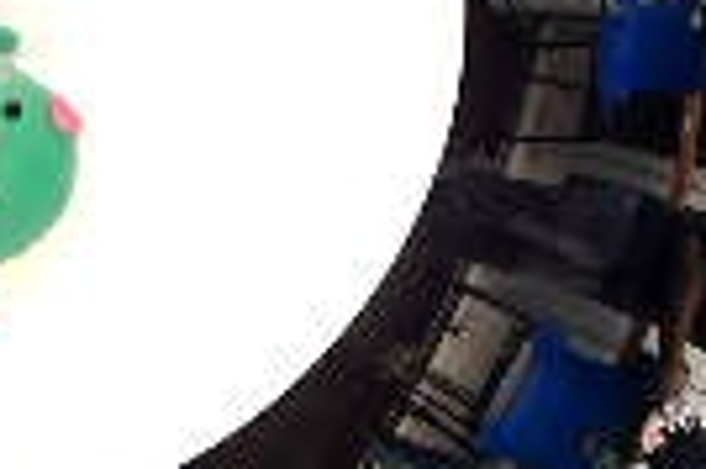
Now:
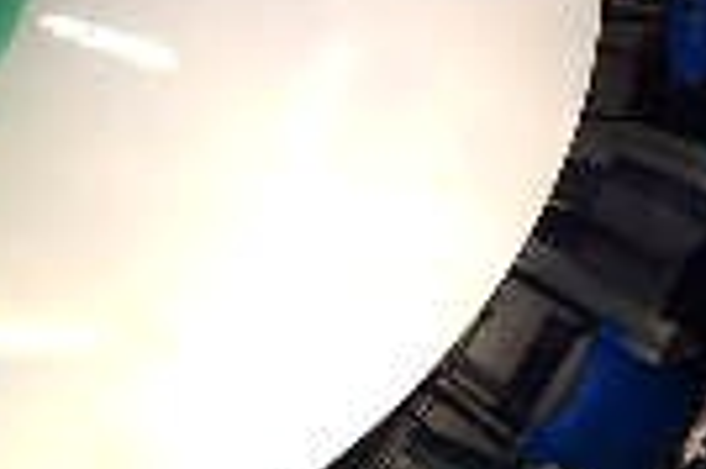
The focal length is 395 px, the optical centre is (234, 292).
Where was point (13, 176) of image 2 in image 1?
[61, 239]
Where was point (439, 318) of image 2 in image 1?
[319, 314]
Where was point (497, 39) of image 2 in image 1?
[335, 131]
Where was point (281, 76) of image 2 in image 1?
[184, 185]
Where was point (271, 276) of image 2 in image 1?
[188, 285]
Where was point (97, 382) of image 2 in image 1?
[97, 341]
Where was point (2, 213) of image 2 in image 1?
[56, 256]
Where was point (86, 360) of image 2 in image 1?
[92, 329]
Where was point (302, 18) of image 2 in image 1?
[193, 155]
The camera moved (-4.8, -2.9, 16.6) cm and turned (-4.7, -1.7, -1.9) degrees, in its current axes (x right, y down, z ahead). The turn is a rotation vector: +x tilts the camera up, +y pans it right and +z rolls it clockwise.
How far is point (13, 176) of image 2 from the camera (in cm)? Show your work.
In image 1: (61, 239)
Lens distortion: too large to triangulate
Depth by eye ≈ 11.8 cm
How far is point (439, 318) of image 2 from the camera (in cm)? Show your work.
In image 1: (319, 314)
Lens distortion: too large to triangulate
Depth by eye ≈ 28.9 cm
